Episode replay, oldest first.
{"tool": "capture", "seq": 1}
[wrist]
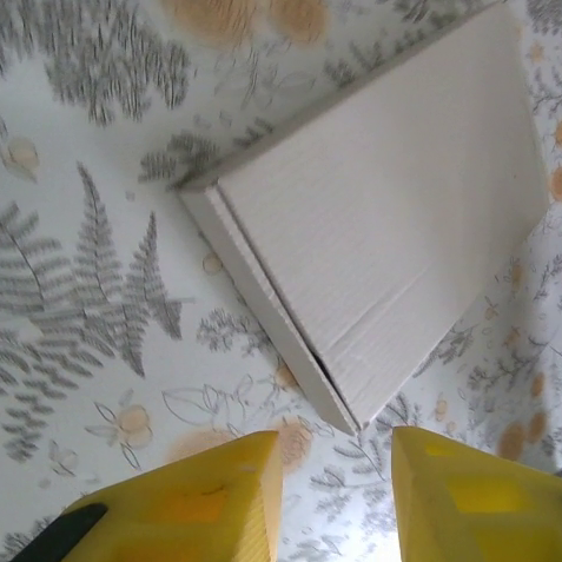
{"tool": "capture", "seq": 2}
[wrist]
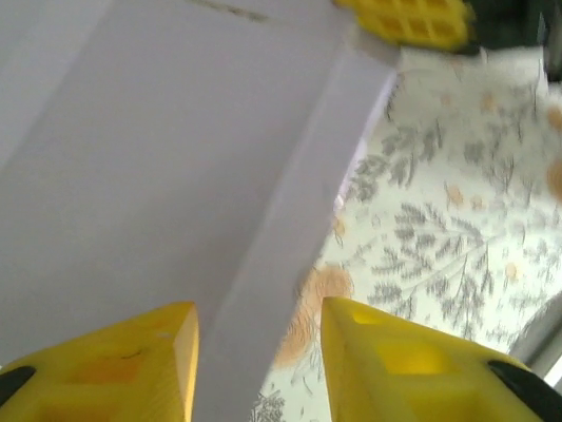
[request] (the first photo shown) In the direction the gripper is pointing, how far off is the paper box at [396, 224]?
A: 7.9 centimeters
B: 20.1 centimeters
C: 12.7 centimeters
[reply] C
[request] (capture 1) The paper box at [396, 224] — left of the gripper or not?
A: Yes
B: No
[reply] B
